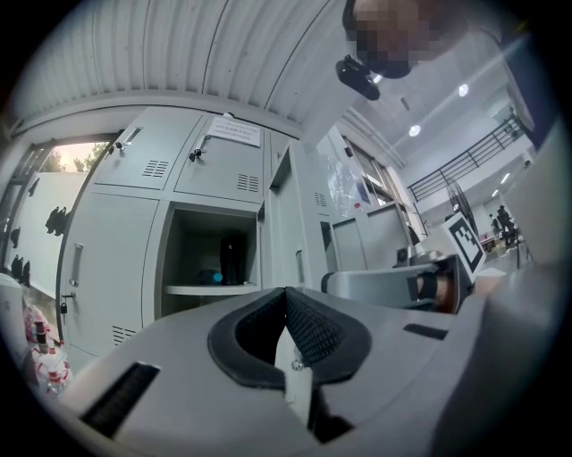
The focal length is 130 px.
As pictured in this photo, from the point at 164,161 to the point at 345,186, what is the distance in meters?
0.94

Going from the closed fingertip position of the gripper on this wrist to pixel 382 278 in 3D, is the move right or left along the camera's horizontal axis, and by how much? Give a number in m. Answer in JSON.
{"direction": "right", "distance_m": 0.064}

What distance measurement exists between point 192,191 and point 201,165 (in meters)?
0.10

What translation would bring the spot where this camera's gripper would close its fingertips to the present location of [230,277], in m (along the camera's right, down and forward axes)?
(-0.214, 0.148, 0.360)

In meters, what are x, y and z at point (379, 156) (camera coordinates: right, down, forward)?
(3.638, -2.597, 4.236)

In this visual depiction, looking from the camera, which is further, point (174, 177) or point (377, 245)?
point (377, 245)

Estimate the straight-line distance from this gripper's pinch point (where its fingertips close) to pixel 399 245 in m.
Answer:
0.42

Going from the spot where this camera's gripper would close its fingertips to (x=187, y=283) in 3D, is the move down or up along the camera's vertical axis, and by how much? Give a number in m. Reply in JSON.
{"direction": "down", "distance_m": 0.196}

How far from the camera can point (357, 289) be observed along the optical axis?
0.296ft

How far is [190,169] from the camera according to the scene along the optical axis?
33.9 centimetres

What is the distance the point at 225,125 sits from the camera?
46.6 centimetres

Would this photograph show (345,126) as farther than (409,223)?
No

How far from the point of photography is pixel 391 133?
11.032ft

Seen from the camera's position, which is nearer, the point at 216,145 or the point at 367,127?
the point at 216,145

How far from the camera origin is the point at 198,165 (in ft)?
1.16

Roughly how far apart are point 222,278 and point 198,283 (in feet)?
0.46

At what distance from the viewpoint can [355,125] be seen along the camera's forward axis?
3.25 m

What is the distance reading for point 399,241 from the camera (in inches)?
13.49

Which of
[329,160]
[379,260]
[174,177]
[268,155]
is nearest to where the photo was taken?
[174,177]

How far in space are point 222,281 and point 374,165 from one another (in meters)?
5.47

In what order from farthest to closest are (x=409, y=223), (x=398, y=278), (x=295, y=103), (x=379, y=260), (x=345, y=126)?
1. (x=409, y=223)
2. (x=345, y=126)
3. (x=295, y=103)
4. (x=379, y=260)
5. (x=398, y=278)

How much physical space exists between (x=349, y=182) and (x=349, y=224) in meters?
0.57

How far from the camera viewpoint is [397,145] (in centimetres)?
373.7

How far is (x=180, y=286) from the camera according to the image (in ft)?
0.87

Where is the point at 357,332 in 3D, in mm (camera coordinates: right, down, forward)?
(33, 50, 47)

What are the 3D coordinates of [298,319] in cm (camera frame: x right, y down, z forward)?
(1.0, 7.0, 8.5)

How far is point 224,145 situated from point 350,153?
7.752 feet
